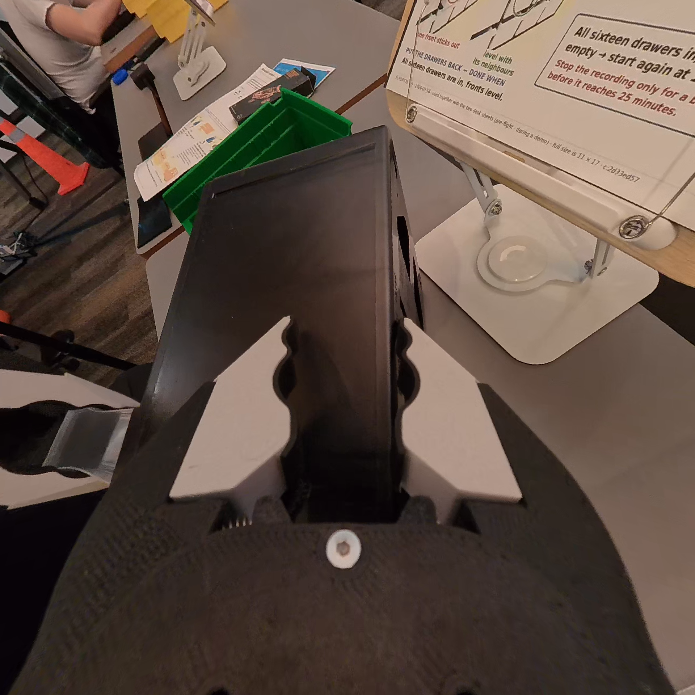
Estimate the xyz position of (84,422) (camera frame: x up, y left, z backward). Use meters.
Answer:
(-0.063, 0.219, -0.244)

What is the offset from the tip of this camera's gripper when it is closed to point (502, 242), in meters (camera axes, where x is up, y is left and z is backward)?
(0.114, -0.191, -0.207)

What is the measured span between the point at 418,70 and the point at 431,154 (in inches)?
9.38

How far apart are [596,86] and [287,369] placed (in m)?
0.239

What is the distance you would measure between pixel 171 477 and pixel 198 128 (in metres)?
0.918

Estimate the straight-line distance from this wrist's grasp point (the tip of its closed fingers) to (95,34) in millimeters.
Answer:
2121

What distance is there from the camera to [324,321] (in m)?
0.156

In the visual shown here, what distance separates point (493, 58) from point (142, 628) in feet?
1.066

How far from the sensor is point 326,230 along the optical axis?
7.15 inches

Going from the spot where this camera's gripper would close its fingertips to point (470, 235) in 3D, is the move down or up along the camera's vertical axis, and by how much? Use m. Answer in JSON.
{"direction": "up", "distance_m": 0.133}

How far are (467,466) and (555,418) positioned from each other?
284mm

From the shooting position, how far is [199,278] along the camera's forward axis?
206 millimetres

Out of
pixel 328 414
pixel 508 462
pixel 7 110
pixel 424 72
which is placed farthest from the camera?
pixel 7 110

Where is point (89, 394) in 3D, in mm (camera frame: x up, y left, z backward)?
(-36, 195, -221)

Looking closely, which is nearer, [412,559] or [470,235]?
[412,559]

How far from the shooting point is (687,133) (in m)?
0.147

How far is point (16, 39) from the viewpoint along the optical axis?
132.5 centimetres

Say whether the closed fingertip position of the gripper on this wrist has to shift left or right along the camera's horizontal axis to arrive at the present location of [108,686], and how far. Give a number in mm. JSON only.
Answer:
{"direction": "left", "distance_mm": 30}

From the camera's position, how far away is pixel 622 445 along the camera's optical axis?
261 millimetres

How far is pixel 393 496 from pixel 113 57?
191.2cm

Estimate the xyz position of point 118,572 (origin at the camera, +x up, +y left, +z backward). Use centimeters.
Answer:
(-3.8, 3.9, -5.0)

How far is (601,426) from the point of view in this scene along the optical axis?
27.1cm

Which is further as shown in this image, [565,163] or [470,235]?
[470,235]

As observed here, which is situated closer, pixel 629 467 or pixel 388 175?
pixel 388 175

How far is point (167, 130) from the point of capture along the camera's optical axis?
2.788ft

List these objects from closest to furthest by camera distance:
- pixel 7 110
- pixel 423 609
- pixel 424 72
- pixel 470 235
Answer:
pixel 423 609, pixel 424 72, pixel 470 235, pixel 7 110

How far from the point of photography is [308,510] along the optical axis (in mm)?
123
